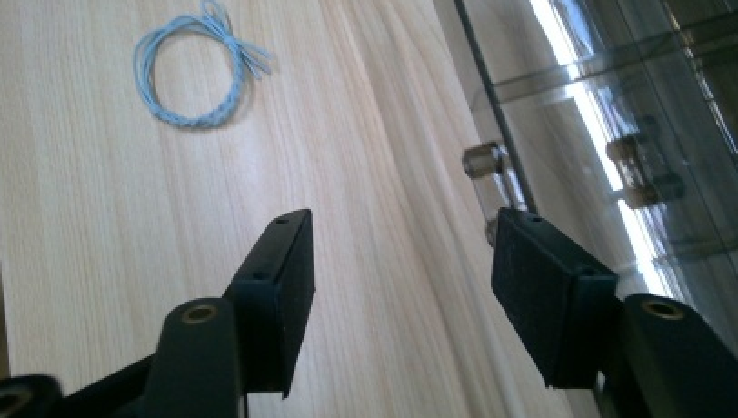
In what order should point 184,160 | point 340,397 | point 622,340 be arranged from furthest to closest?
point 184,160 > point 340,397 > point 622,340

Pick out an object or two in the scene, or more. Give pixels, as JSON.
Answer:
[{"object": "small clear knob", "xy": [484, 160]}]

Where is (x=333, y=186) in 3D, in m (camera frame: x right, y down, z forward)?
(-0.016, -0.010, 0.180)

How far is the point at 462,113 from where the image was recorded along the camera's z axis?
0.183 meters

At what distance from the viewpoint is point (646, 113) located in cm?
17.9

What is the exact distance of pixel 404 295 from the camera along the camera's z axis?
16.9cm

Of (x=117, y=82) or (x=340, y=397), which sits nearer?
(x=340, y=397)

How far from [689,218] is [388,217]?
13.1 centimetres

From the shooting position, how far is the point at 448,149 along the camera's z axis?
0.180 m

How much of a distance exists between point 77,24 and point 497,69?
212 mm

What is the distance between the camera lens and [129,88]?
19.4 centimetres

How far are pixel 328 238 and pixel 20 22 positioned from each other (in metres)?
0.195

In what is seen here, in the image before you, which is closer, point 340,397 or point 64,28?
point 340,397

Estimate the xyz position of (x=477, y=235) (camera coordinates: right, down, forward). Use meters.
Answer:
(0.047, 0.012, 0.173)

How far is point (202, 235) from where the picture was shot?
0.179 m

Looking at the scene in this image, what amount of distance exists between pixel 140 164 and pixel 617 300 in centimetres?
19.6

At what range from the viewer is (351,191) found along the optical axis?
179 mm

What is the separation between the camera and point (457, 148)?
0.180m
